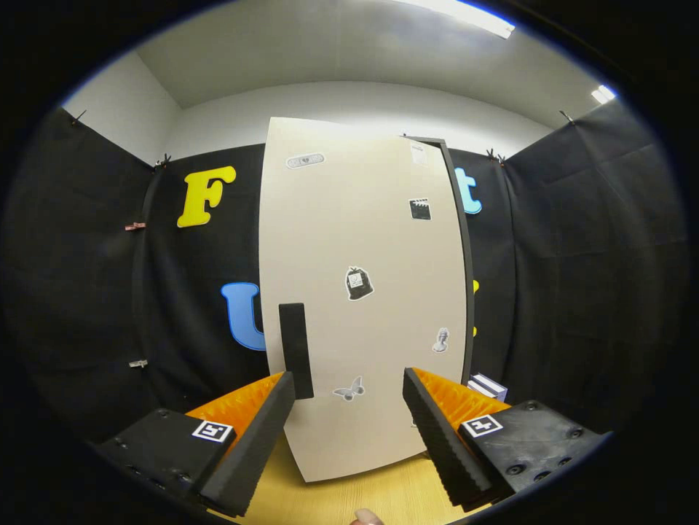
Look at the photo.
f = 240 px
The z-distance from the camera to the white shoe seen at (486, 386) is 0.494 m.
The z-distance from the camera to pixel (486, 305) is 0.921 m.
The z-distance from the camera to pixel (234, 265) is 0.756 m.
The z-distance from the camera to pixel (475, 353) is 0.899 m.
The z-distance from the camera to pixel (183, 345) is 0.668 m.
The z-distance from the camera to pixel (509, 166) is 0.943 m.
